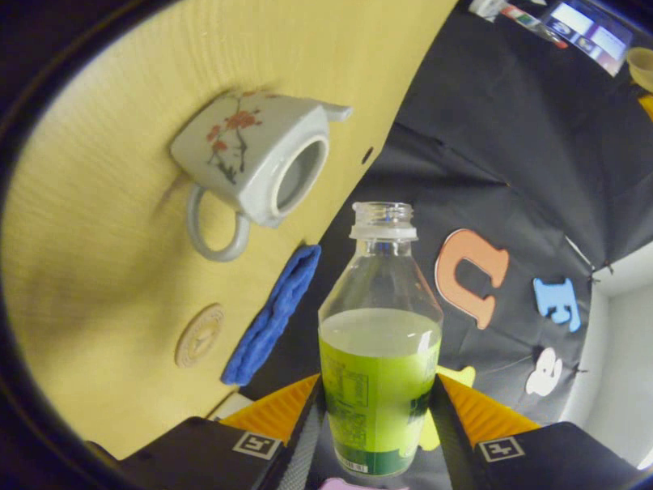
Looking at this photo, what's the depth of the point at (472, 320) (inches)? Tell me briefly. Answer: Close to 27.8 in.
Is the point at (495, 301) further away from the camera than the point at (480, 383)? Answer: yes
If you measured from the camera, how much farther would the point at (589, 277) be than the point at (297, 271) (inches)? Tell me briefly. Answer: 16.6 in behind.
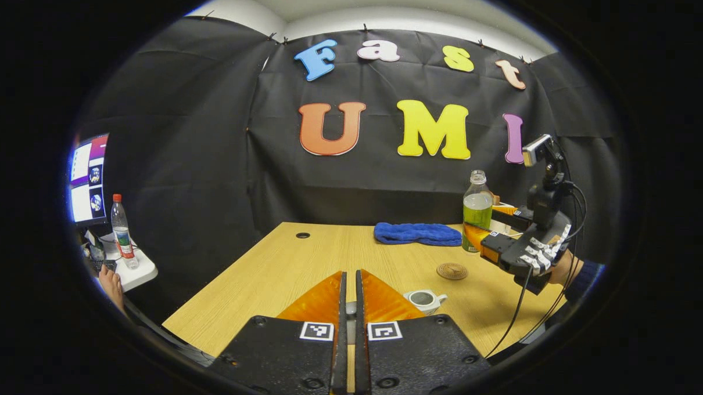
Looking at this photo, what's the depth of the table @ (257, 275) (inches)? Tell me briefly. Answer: Close to 14.9 in.
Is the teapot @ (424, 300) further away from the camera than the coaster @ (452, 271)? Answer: no
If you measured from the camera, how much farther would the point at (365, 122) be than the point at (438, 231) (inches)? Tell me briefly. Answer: 5.0 in behind.
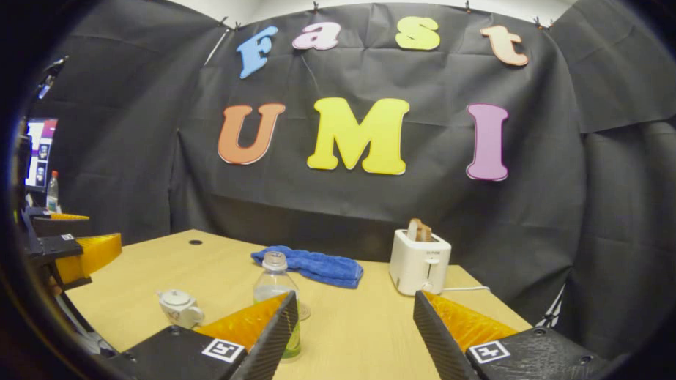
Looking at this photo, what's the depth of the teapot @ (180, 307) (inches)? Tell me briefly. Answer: Close to 10.4 in.
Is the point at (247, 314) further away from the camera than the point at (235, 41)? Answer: no
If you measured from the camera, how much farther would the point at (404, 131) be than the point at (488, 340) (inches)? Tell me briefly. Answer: 27.2 in behind.
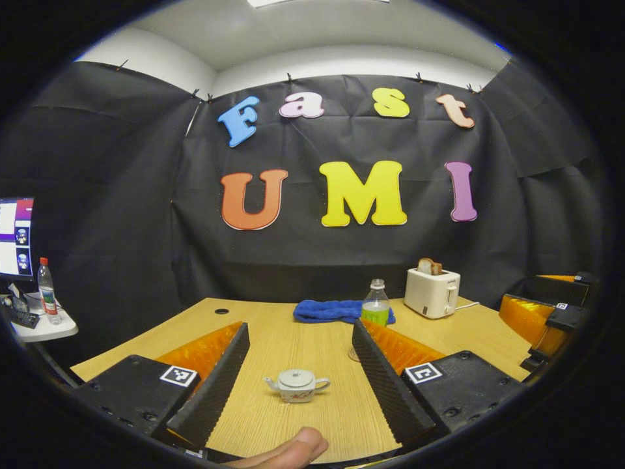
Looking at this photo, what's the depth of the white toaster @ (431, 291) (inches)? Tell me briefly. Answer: Close to 21.7 in.
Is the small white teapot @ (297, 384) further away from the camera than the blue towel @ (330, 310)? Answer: no
